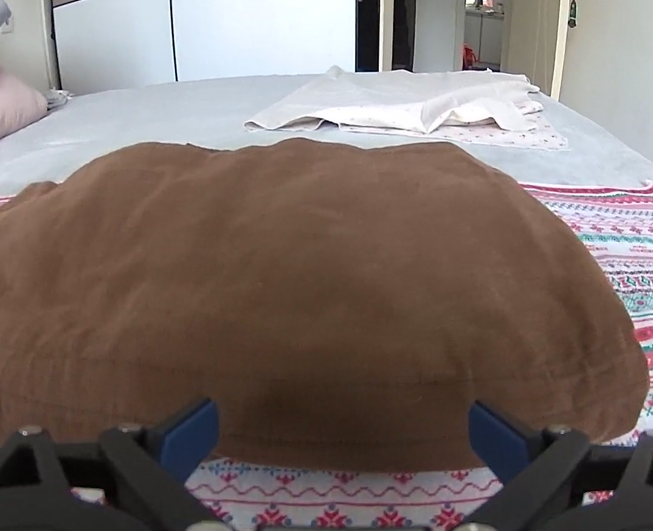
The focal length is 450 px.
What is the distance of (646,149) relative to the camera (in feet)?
4.301

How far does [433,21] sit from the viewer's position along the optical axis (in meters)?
3.347

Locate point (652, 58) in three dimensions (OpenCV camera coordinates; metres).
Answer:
(1.132, -0.765, 1.178)

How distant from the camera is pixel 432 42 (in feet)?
11.290

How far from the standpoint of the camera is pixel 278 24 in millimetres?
1873

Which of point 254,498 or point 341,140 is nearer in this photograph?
point 254,498

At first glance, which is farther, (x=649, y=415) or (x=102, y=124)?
(x=102, y=124)

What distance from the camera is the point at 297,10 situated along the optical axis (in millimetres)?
1837

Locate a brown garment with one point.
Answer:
(263,295)

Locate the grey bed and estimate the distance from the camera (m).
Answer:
(141,118), 0.915 m

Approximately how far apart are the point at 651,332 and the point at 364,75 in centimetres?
111.6

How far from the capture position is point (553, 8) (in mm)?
1631

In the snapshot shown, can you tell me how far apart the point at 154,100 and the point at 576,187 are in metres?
1.032

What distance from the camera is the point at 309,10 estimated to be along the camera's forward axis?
1.835m

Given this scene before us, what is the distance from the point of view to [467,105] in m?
0.728

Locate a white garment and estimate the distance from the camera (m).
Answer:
[415, 106], 0.737 m

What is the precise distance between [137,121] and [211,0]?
129.9 cm

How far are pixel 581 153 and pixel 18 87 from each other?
4.629 ft

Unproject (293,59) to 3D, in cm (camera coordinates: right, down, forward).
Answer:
(-15.6, -96.3, 196.3)
